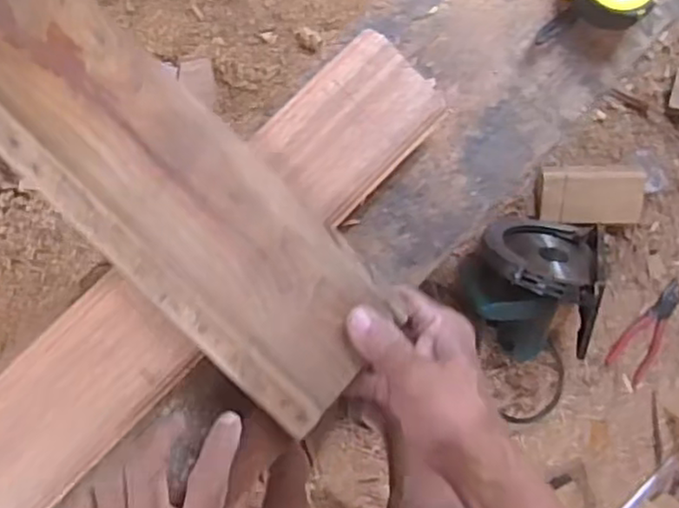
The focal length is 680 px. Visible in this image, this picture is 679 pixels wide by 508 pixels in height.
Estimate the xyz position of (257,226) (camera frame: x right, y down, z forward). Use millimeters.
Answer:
(-56, -20, 465)

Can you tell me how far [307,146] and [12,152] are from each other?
0.199 m

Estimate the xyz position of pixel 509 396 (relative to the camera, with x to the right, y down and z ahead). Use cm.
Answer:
(28.5, 23.6, 120.3)

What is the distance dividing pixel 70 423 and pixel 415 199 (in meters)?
0.292

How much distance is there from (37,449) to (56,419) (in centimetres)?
2.3

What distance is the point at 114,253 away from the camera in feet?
1.477

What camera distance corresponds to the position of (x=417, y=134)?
49.3 cm

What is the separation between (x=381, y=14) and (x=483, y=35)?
0.083m

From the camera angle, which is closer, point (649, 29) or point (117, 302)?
point (117, 302)

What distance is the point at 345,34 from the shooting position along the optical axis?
0.506 metres

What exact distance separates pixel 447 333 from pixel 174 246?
19.0 centimetres

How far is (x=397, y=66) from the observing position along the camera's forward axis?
1.584 ft

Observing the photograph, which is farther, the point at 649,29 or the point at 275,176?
the point at 649,29

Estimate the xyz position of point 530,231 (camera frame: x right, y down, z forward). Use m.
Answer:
(0.301, -0.040, 1.096)

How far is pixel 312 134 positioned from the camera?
479mm

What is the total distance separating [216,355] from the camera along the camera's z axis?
1.518 feet

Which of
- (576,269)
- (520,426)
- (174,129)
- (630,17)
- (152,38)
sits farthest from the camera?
(520,426)

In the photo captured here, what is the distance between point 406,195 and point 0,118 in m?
0.294

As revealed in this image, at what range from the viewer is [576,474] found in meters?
1.247

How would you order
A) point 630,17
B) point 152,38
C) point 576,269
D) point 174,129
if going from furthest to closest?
1. point 576,269
2. point 152,38
3. point 630,17
4. point 174,129

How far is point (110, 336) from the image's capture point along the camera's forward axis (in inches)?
18.68

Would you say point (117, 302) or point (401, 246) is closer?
point (117, 302)

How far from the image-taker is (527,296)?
104.7cm
